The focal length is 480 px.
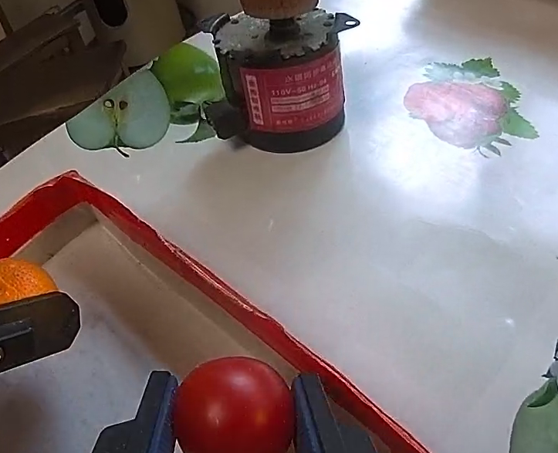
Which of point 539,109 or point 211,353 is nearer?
point 211,353

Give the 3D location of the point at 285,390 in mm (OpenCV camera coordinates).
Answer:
(2, 39, 109)

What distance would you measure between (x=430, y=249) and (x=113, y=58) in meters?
0.978

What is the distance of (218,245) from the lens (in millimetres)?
198

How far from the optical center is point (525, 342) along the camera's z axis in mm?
150

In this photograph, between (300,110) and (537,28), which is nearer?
(300,110)

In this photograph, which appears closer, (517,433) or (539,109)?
(517,433)

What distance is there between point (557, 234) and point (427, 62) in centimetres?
14.1

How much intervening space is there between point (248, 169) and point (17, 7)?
6.345 feet

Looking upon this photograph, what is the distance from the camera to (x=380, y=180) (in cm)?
21.1

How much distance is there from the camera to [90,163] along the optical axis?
22.9 centimetres

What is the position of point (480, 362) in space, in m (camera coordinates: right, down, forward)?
(0.070, 0.045, 0.149)

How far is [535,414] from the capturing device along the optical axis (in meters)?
0.133

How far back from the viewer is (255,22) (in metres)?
0.213

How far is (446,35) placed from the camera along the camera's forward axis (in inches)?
11.52

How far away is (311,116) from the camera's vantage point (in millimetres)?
217

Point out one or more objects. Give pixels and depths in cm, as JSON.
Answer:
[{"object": "tomato", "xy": [235, 418], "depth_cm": 9.8}]

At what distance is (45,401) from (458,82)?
263 mm
